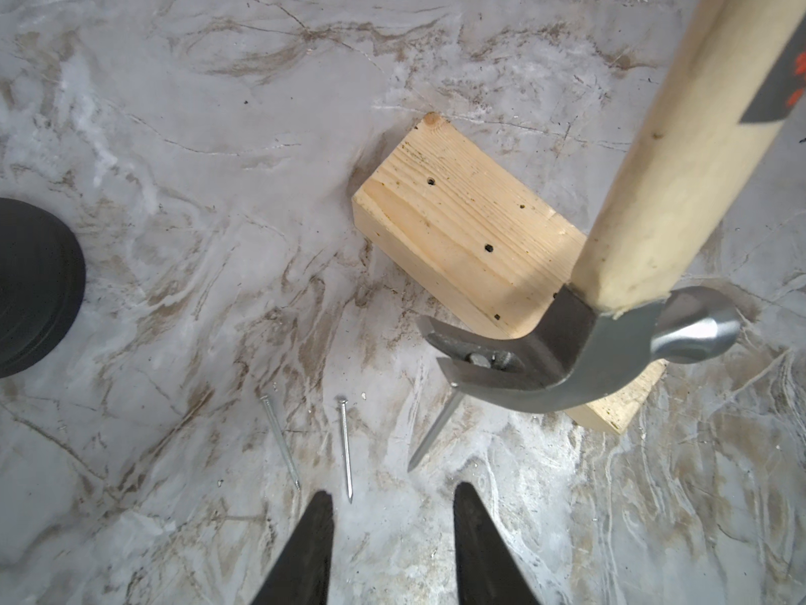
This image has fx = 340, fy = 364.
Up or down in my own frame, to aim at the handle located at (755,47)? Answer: Up
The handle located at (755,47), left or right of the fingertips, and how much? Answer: 78 millimetres to the right
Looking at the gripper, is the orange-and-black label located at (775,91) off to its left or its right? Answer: Right
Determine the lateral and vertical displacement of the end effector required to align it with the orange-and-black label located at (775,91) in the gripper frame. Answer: 87 millimetres to the right, 95 millimetres up
